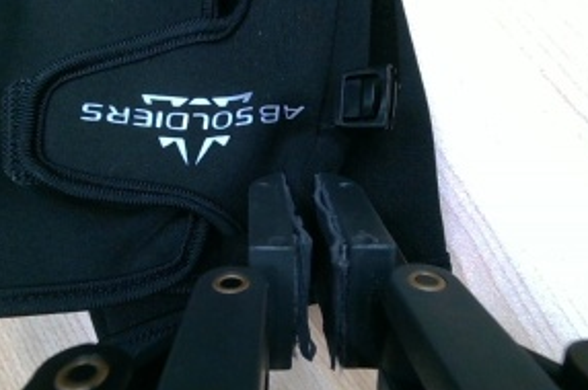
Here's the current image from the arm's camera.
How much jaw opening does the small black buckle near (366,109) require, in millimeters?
10 millimeters
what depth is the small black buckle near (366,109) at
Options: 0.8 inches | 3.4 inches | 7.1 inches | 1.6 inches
3.4 inches
